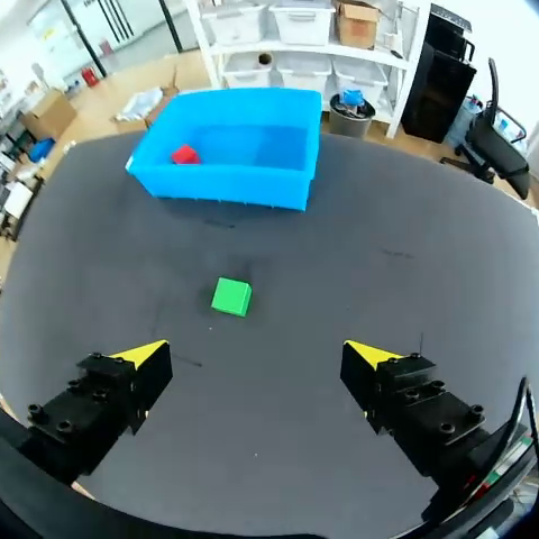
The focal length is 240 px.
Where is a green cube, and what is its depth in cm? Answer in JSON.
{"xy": [230, 300], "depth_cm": 21.7}
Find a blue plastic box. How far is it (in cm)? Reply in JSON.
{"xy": [253, 137], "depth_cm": 32.1}
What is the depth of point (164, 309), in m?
0.25
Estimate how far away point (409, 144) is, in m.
1.17
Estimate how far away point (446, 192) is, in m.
0.26
